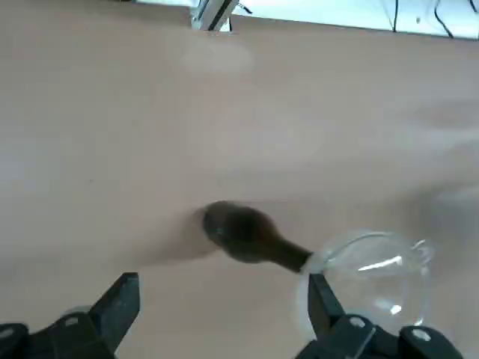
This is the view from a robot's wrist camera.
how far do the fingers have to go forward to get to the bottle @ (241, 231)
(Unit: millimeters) 256 millimeters
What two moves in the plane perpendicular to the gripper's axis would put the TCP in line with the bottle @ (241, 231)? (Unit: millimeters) right: 5 millimeters / down: 51 millimeters
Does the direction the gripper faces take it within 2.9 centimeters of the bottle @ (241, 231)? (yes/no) no
